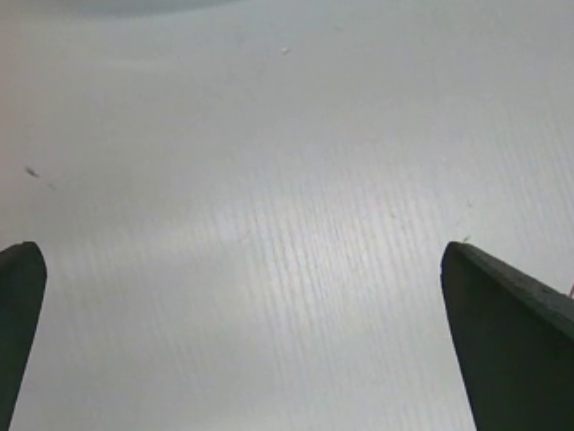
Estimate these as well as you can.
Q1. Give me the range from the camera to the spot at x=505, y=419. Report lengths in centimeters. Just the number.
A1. 11.9

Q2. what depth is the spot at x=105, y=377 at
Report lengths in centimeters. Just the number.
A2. 31.0

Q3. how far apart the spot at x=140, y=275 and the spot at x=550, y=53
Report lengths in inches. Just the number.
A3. 9.5

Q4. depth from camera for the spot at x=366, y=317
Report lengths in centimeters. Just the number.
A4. 33.5

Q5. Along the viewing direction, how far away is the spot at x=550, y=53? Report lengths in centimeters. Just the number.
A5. 36.4

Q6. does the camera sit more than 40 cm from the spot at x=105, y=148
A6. no

